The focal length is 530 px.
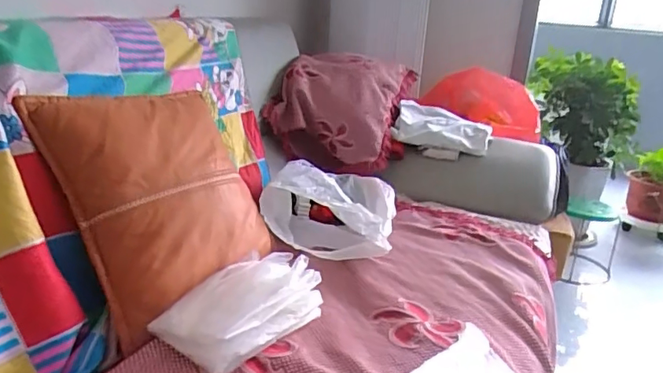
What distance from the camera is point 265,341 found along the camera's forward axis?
749 mm

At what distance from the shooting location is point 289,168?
1.125 meters

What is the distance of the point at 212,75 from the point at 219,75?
16 millimetres

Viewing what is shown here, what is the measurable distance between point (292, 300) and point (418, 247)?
1.281 feet

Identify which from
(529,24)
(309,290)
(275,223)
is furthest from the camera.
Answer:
(529,24)

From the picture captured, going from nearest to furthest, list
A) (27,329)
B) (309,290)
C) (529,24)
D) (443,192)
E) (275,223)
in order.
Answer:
1. (27,329)
2. (309,290)
3. (275,223)
4. (443,192)
5. (529,24)

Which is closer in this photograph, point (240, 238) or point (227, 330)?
point (227, 330)

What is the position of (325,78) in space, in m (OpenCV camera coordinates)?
(-0.017, -0.295, 1.453)

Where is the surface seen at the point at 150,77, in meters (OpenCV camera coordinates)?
(-0.331, -0.199, 0.970)

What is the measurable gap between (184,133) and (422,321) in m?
0.519

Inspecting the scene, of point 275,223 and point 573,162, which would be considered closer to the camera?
point 275,223

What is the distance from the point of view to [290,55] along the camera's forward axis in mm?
1513

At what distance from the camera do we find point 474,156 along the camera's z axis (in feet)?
4.682

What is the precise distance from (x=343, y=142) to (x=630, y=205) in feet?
4.926

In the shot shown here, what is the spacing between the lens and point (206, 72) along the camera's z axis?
3.823 feet

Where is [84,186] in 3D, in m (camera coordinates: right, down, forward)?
(-0.373, -0.001, 0.798)

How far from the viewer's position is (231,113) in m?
1.212

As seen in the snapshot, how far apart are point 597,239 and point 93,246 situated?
1984 millimetres

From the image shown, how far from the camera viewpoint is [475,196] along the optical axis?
1.318 meters

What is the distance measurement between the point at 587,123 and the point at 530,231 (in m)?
0.861

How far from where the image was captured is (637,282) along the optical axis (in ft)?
7.641

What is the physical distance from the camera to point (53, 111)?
0.783 meters

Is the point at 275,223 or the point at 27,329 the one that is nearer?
the point at 27,329
